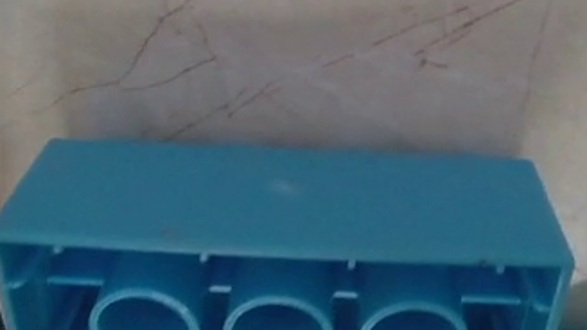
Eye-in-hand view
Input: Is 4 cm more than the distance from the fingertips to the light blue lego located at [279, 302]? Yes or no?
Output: yes
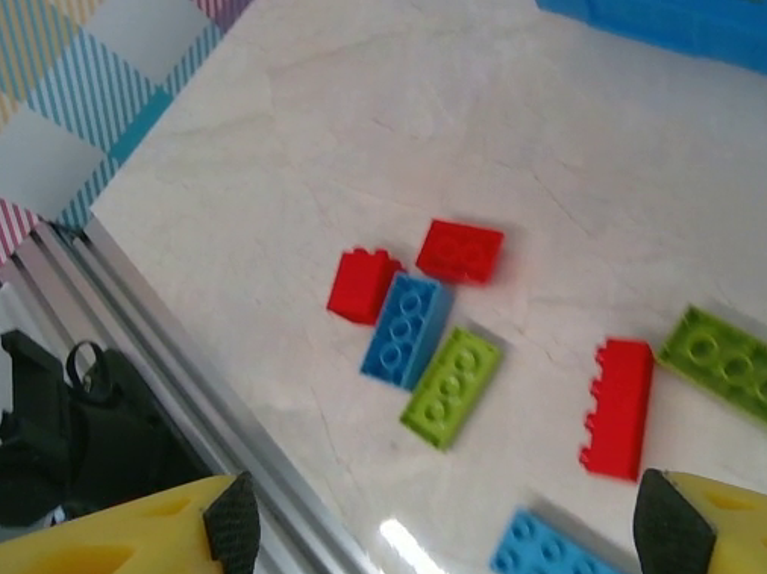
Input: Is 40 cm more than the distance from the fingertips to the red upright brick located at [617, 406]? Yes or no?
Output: yes
